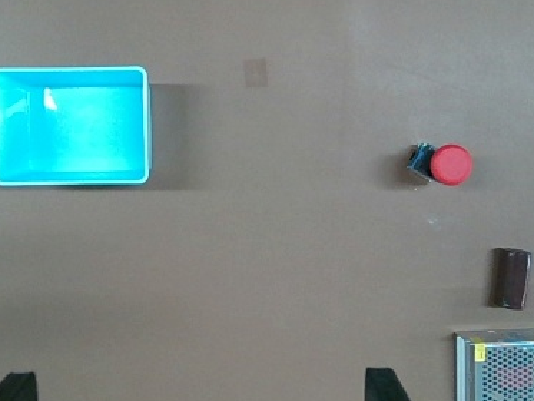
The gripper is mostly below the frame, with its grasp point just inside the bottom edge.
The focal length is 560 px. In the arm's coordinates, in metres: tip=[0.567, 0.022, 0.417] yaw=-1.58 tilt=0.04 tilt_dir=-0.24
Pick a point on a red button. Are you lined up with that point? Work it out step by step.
Red button: pixel (453, 163)
Spot straight below the gripper: (226, 213)
Error right in the picture: about 0.215 m
Error up in the picture: about 0.051 m
Picture right, in the arm's axes = (cos(yaw), sin(yaw)) = (cos(-1.58), sin(-1.58)) = (-0.009, -1.000)
Picture up, in the arm's axes = (-sin(yaw), cos(yaw)) = (1.000, -0.009)
Move = error right * picture right + error up * picture up = 0.215 * (-0.009, -1.000) + 0.051 * (1.000, -0.009) = (0.049, -0.215) m
Goal = tip + move = (0.567, 0.022) + (0.049, -0.215) = (0.616, -0.193) m
Distance to move = sqrt(0.049^2 + (-0.215)^2) = 0.221 m
Lined up (within 0.02 m)? 0.221 >= 0.02, so no
